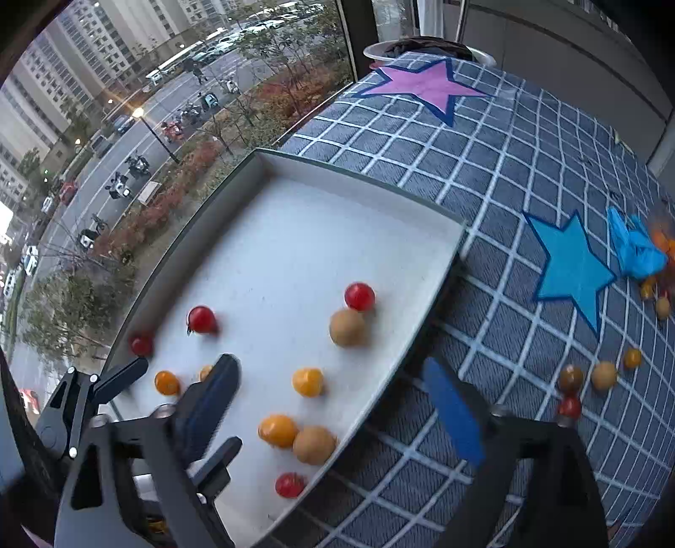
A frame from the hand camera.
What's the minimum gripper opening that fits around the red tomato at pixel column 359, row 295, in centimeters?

2.0

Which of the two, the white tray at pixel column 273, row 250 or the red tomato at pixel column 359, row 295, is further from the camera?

white tray

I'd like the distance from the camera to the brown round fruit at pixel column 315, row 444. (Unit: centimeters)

13.5

